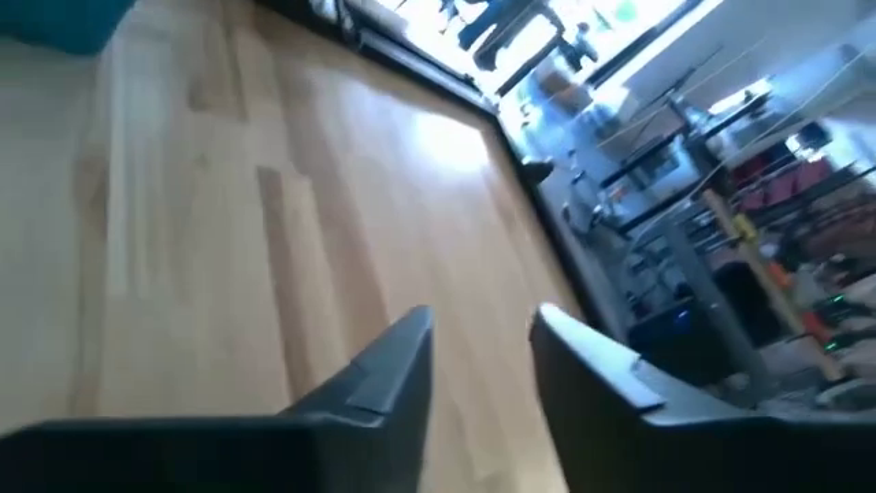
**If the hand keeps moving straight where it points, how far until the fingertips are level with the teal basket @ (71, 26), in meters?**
0.189

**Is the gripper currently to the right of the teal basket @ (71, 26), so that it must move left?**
Yep

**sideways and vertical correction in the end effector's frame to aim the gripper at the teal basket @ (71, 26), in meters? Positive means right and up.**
(-0.230, 0.086)

